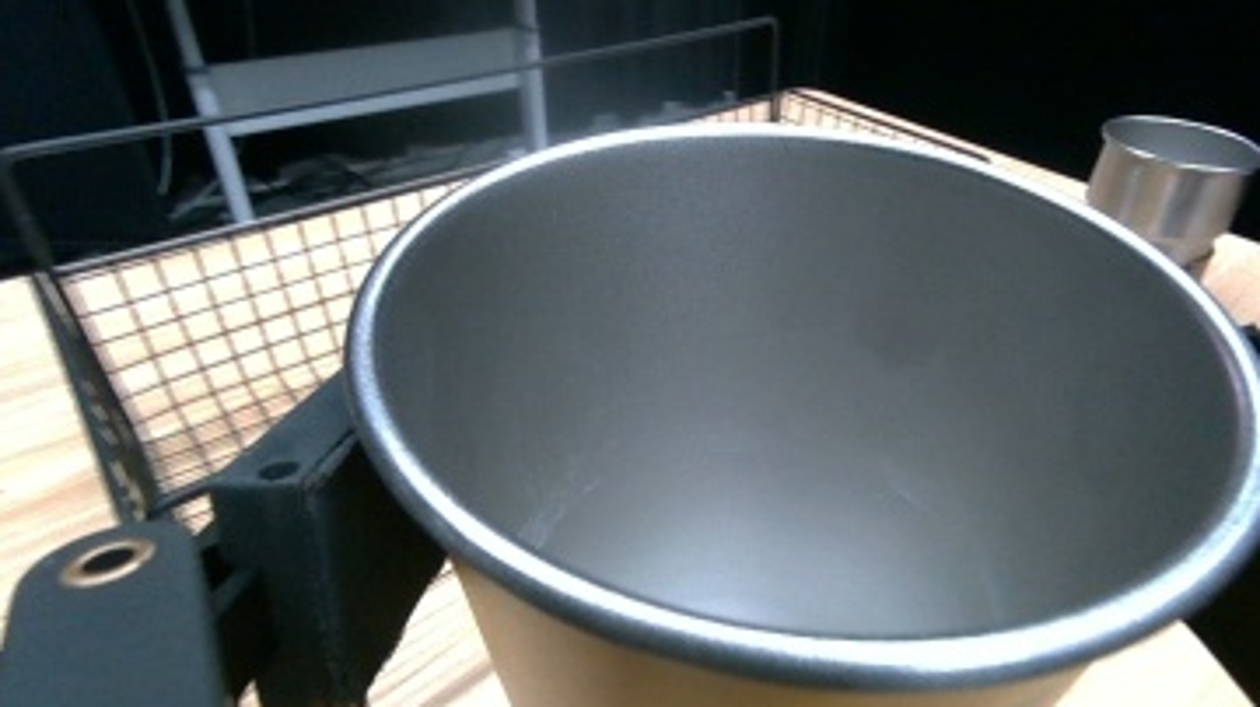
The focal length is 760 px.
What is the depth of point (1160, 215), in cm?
38.4
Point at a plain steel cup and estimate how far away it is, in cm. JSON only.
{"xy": [1174, 169], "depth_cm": 36.9}
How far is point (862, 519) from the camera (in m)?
0.124
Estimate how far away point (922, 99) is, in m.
1.476
